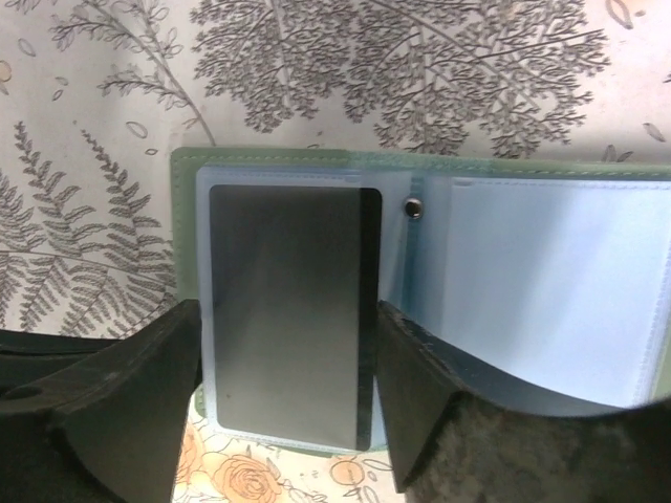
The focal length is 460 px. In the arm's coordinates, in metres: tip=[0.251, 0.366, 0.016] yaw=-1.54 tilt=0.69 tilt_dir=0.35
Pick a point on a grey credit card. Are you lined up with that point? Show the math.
Grey credit card: pixel (296, 235)
Where the gripper would land, going straight down: (283, 312)
Gap right in the image ≈ 0.004 m
Gap up in the image ≈ 0.026 m
Image right, in the arm's axes = (cos(yaw), sin(yaw)) = (cos(-1.54), sin(-1.54)) = (0.031, -1.000)
Image up, in the arm's axes = (-sin(yaw), cos(yaw)) = (1.000, 0.031)
Move = gap right × image right + gap up × image up = 0.004 × (0.031, -1.000) + 0.026 × (1.000, 0.031) = (0.026, -0.003) m
New position = tip + move = (0.251, 0.366) + (0.026, -0.003) = (0.277, 0.363) m
Length of the move = √(0.026² + (-0.003)²) = 0.026 m
Lined up (within 0.02 m)? 0.026 ≥ 0.02, so no
